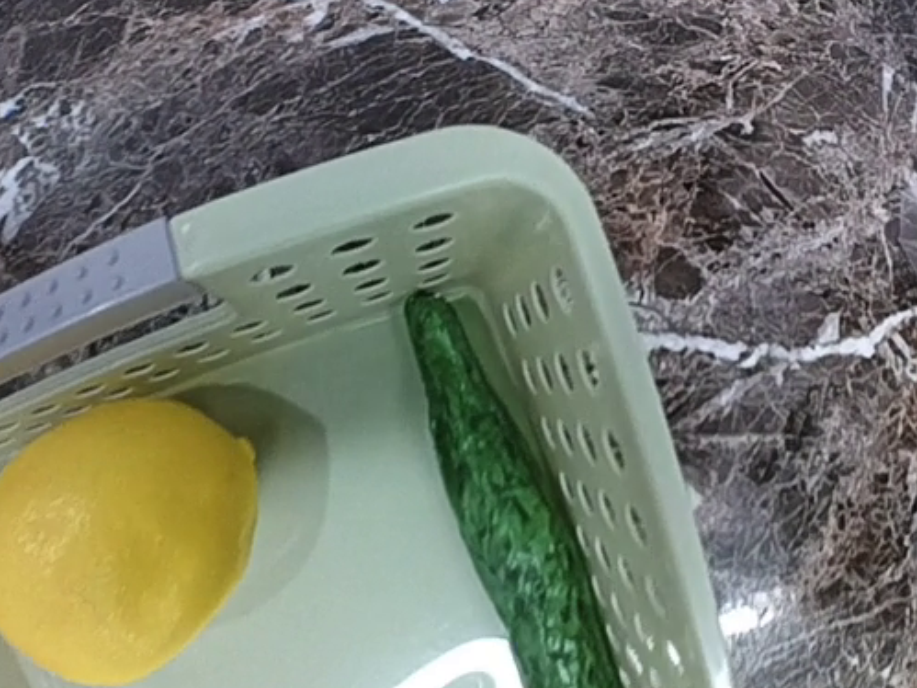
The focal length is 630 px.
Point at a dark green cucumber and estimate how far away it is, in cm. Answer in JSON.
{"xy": [517, 534], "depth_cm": 15.0}
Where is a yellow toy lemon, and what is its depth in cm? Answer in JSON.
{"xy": [118, 525], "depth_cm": 11.8}
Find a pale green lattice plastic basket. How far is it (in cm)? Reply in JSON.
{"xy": [359, 604], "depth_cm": 17.3}
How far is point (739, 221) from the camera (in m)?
0.185
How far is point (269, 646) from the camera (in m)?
0.170
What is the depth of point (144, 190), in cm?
16.6
